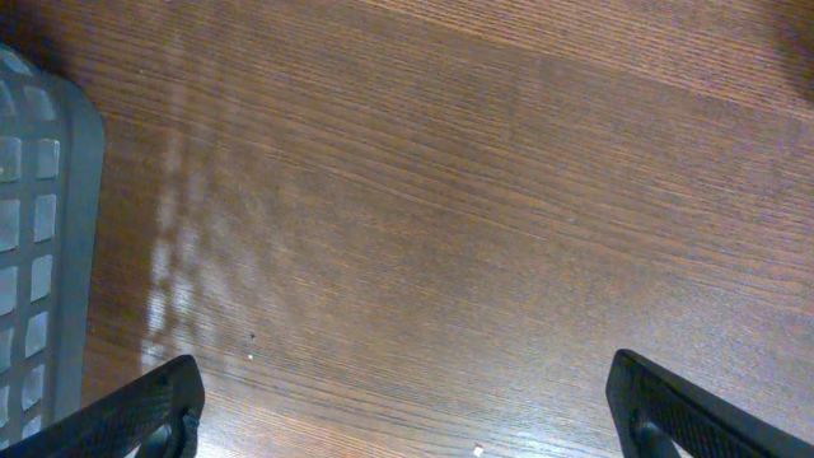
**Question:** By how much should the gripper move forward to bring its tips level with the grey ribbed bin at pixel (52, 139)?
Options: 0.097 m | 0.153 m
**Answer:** 0.153 m

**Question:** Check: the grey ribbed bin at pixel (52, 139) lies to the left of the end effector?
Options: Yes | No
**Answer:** Yes

